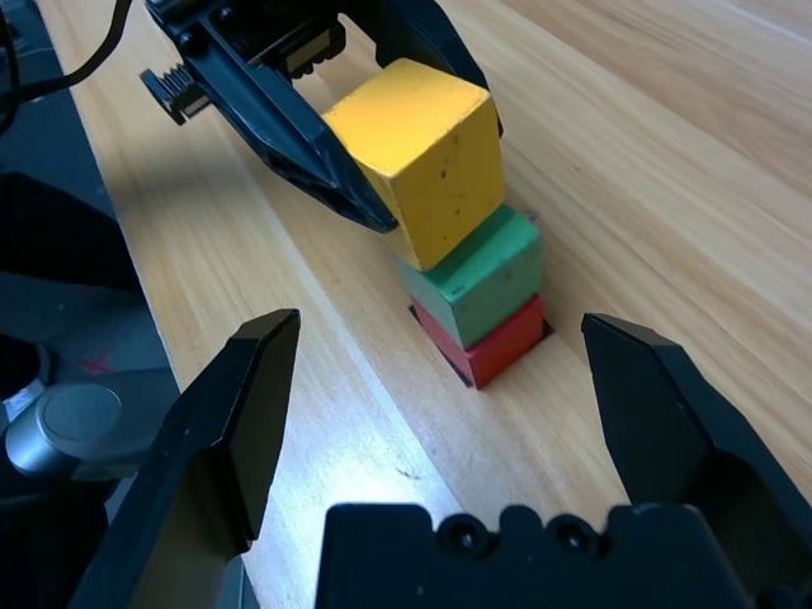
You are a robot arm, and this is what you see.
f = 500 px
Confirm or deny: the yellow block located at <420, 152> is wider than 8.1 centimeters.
no
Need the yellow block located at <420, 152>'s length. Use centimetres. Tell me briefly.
Estimated 5.9 centimeters.
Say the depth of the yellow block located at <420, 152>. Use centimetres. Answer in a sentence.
It's about 13.4 centimeters away.
